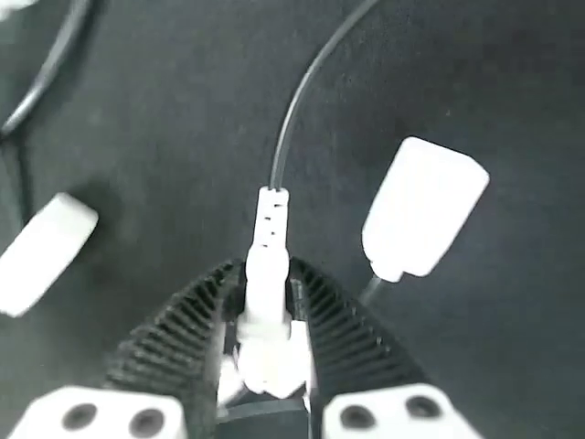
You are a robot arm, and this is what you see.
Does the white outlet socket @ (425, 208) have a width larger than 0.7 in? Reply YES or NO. YES
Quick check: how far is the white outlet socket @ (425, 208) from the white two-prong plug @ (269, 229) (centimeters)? It's about 6.3 cm.
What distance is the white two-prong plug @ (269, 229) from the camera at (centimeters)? Roughly 13.3 cm from the viewpoint.
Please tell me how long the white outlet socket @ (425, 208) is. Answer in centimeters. I'd put the white outlet socket @ (425, 208) at 6.0 cm.
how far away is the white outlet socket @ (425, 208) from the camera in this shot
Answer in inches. The white outlet socket @ (425, 208) sits about 6.2 in away.
